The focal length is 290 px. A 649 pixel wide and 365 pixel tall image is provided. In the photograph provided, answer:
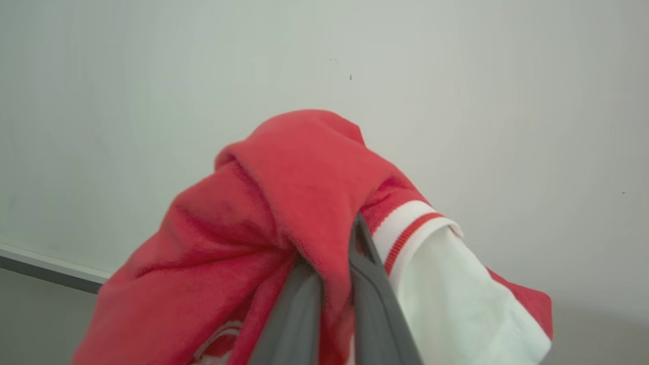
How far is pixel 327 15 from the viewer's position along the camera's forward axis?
426 millimetres

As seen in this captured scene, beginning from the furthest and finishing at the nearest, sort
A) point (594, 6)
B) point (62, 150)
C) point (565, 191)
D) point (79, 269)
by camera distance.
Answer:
1. point (79, 269)
2. point (62, 150)
3. point (565, 191)
4. point (594, 6)

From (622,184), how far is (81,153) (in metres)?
0.972

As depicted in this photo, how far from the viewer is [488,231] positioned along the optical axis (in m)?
0.505

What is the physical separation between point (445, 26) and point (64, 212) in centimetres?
77.0

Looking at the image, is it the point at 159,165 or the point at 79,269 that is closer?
the point at 159,165

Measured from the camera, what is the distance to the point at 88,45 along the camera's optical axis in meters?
0.469

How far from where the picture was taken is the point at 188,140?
0.504 meters

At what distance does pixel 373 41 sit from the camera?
430 mm

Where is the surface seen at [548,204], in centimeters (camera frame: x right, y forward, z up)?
(40.1, 47.5, -3.9)

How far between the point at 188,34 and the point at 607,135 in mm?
691

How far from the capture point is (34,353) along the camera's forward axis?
0.500 meters

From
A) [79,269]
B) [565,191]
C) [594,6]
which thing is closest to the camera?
[594,6]

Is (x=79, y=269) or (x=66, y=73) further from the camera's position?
(x=79, y=269)

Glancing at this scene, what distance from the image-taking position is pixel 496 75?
42.4cm

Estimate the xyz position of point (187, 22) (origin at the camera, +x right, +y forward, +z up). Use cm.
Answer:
(-20.7, 44.7, 24.1)

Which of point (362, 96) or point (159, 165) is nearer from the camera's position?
point (362, 96)

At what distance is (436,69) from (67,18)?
22.95 inches

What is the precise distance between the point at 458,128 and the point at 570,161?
206mm

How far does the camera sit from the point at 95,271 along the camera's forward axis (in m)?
0.615

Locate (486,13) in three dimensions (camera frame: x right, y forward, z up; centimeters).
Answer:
(23.4, 40.1, 24.5)

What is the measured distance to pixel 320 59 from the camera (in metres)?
0.445

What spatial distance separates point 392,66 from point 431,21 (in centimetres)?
8.1
